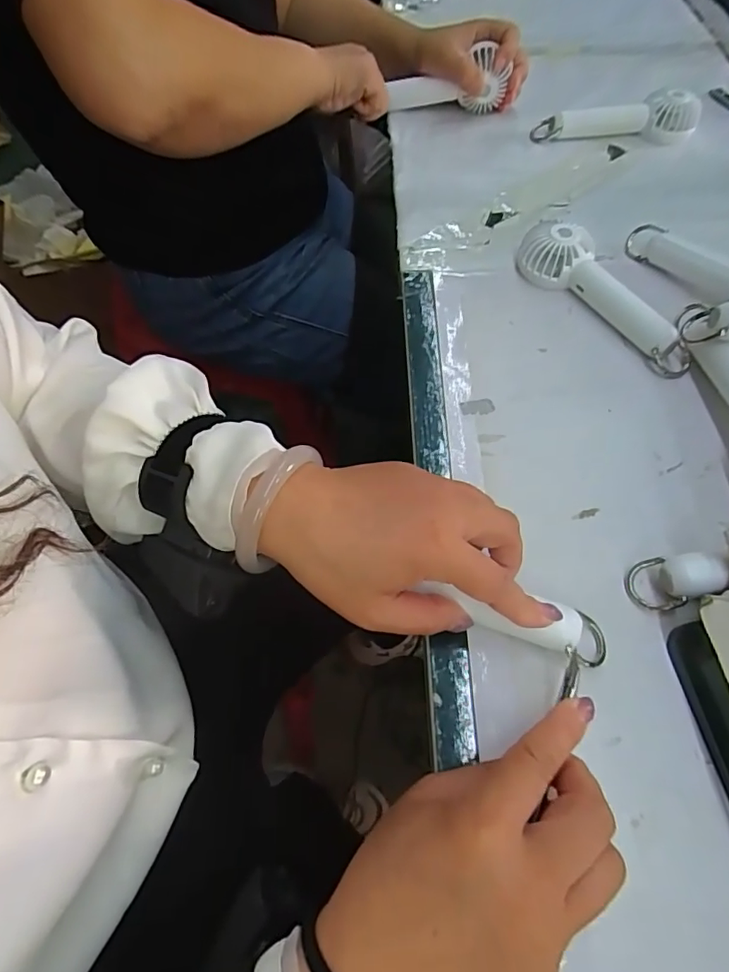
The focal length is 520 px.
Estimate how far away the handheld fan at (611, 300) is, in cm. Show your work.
Edges: (522, 240), (689, 356)
Actual size ≈ 15.7 cm
Size in pixels = √((689 − 522)² + (356 − 240)²) = 203 px
Depth = focal length × actual size / size in pixels = 520 × 15.7 / 203 = 40.2 cm
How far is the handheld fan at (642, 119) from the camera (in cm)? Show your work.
Edges: (534, 127), (697, 126)
Actual size ≈ 16.4 cm
Size in pixels = √((697 − 534)² + (127 − 126)²) = 163 px
Depth = focal length × actual size / size in pixels = 520 × 16.4 / 163 = 52.3 cm
